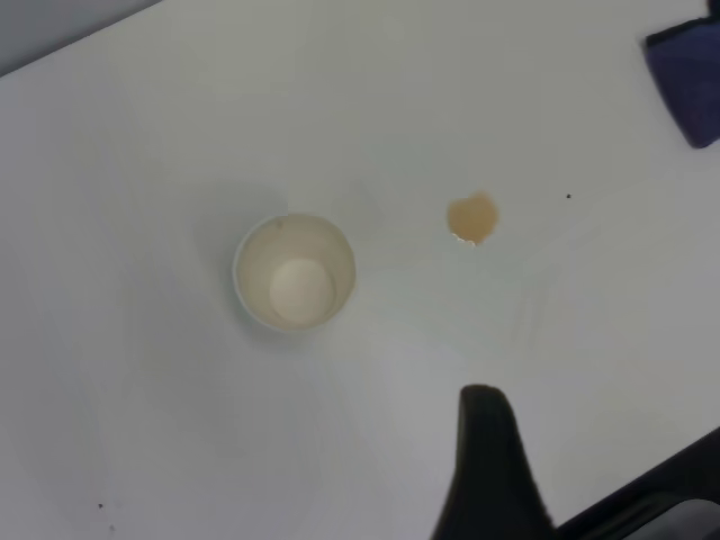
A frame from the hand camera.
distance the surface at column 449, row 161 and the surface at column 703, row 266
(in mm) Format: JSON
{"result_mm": 245}
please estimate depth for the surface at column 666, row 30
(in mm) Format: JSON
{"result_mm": 655}
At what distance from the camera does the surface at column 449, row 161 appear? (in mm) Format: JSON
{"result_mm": 624}
